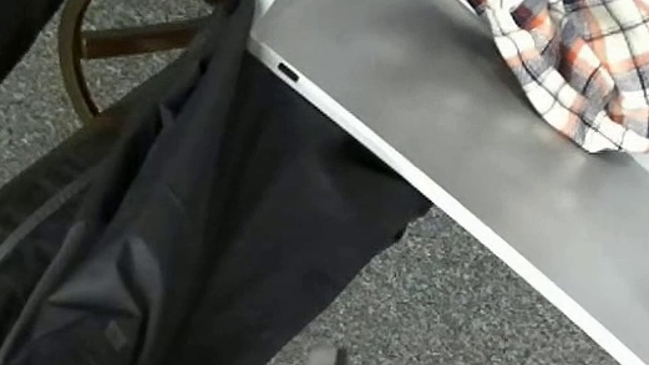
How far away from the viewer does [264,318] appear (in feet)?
1.92

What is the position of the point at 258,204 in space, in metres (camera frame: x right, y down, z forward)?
(-0.048, 0.018, 0.643)

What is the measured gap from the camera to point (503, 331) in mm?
1664

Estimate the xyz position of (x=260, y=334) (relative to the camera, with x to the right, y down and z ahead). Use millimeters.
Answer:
(-42, 104, 577)

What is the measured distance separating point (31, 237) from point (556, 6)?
21.83 inches

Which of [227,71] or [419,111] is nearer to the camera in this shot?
[227,71]

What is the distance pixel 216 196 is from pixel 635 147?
1.842 ft

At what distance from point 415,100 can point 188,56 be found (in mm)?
215

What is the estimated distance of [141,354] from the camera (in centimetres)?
46.7

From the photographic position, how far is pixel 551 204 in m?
0.85

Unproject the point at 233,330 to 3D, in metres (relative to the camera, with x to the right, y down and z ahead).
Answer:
(-0.059, 0.099, 0.565)

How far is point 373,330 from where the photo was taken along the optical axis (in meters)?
1.76

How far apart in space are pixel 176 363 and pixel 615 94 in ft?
1.93

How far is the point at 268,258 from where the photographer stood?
0.62 m

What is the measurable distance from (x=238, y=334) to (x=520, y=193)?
1.215 feet

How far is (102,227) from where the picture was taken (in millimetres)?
563

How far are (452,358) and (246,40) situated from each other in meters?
1.20

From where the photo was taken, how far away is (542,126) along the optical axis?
0.97m

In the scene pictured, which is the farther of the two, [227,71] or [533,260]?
[533,260]

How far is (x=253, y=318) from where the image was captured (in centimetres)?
57.9
